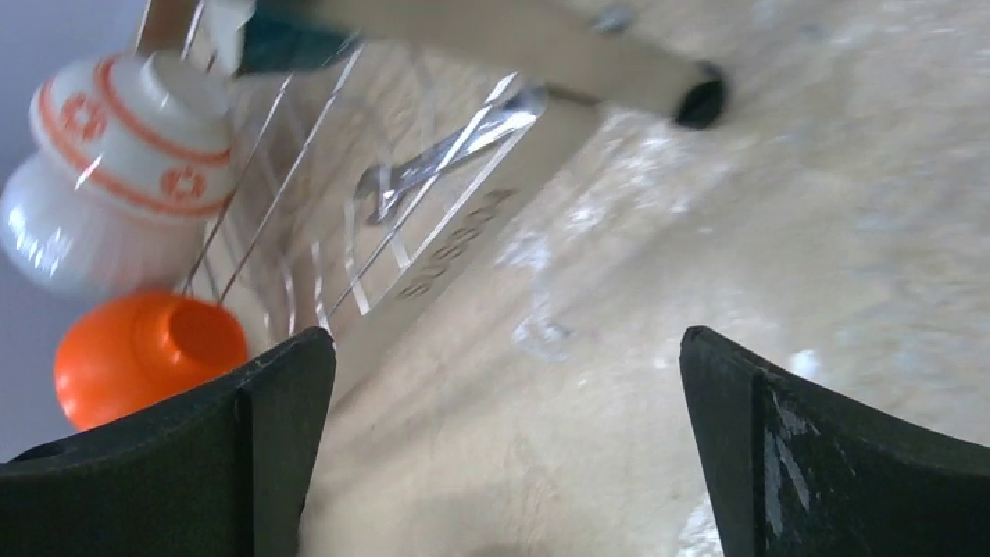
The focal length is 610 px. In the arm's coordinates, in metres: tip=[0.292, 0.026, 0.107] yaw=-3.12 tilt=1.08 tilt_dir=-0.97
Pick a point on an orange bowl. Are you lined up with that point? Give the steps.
Orange bowl: pixel (157, 342)
Where the gripper would land, going straight down: (702, 304)
Gap right in the picture ≈ -0.268 m
Gap up in the picture ≈ -0.033 m
Picture right, in the arm's axes = (cos(yaw), sin(yaw)) = (cos(-3.12), sin(-3.12)) = (-1.000, -0.022)
Picture up, in the arm's axes = (-sin(yaw), cos(yaw)) = (0.022, -1.000)
Move = gap right * picture right + gap up * picture up = -0.268 * (-1.000, -0.022) + (-0.033) * (0.022, -1.000) = (0.267, 0.039) m
Goal = tip + move = (0.292, 0.026) + (0.267, 0.039) = (0.559, 0.065) m
Distance to move = sqrt(0.267^2 + 0.039^2) = 0.270 m
Lined up (within 0.02 m)? 0.270 >= 0.02, so no
